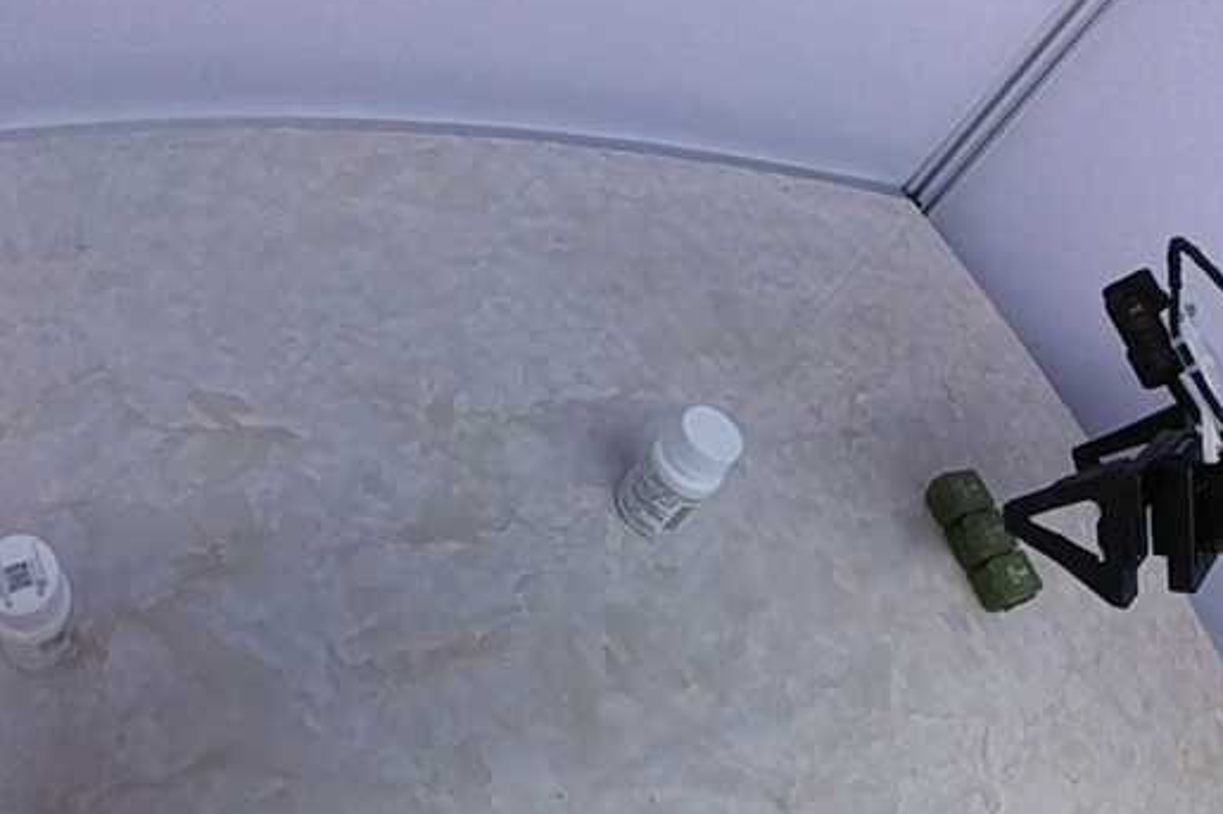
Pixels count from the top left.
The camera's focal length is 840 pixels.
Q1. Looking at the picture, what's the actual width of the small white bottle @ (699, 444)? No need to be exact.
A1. 3 cm

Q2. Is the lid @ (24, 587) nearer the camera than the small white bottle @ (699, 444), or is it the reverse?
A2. the lid

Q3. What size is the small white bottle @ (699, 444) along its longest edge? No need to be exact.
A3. 6 cm

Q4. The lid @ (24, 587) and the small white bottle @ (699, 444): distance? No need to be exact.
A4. 25 cm

